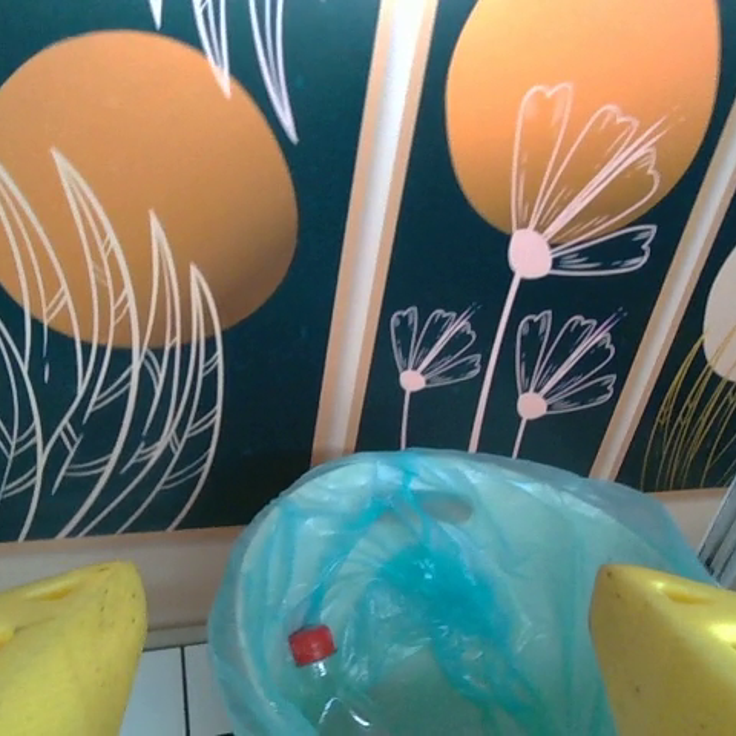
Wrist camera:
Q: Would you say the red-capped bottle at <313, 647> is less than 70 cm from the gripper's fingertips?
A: yes
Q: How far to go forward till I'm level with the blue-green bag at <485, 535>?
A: About 27.2 cm along the axis.
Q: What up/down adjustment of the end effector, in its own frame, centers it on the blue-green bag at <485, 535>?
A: It's 23.0 cm down.
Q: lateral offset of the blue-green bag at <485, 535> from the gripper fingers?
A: It's 8.9 cm to the right.
